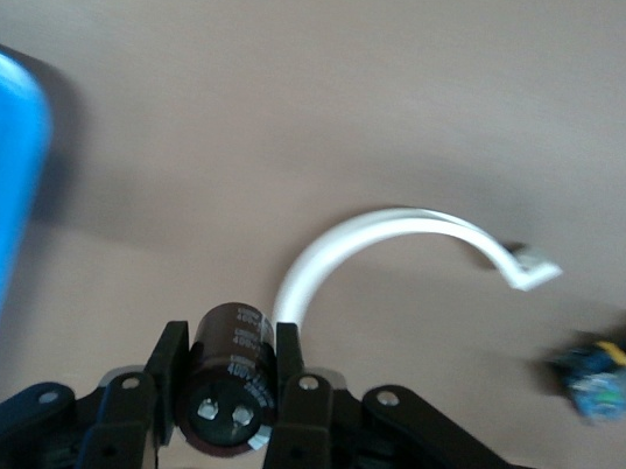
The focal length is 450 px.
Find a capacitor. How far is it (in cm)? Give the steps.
Position in the image: (227, 373)
Endpoints: (189, 367), (275, 393)
Span in pixels = sqrt((275 - 189)^2 + (393 - 367)^2) = 90 px
Actual span: about 2.5 cm
Distance from the camera = focal length * actual span / span in pixels = 450 * 2.5 / 90 = 12.5 cm
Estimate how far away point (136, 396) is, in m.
0.112
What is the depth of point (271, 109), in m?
0.265
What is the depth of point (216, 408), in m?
0.122
